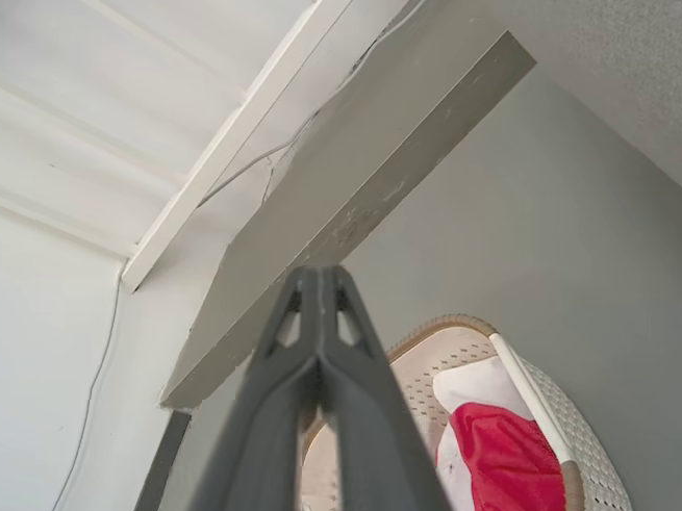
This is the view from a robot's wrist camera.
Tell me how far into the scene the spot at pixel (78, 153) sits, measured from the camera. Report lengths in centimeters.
93.3 cm.
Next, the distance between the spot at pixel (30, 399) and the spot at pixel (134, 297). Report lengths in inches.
10.2 in.
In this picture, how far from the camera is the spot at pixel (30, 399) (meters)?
0.900 m.
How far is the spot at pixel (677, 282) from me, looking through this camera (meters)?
0.454 m.
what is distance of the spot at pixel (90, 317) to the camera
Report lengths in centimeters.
95.7 cm.
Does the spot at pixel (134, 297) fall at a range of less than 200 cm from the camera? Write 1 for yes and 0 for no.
1
